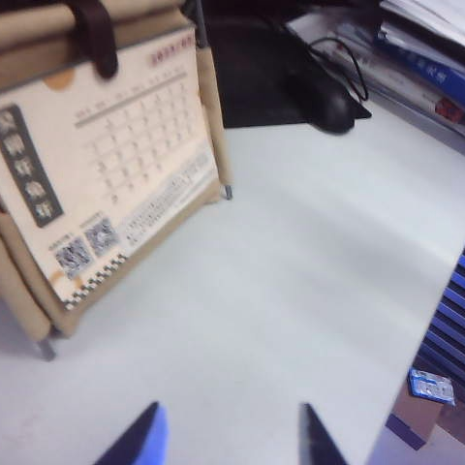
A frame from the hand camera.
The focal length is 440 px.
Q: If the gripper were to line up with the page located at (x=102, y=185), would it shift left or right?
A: left
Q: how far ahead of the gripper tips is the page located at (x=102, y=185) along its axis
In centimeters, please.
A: 16.9 cm
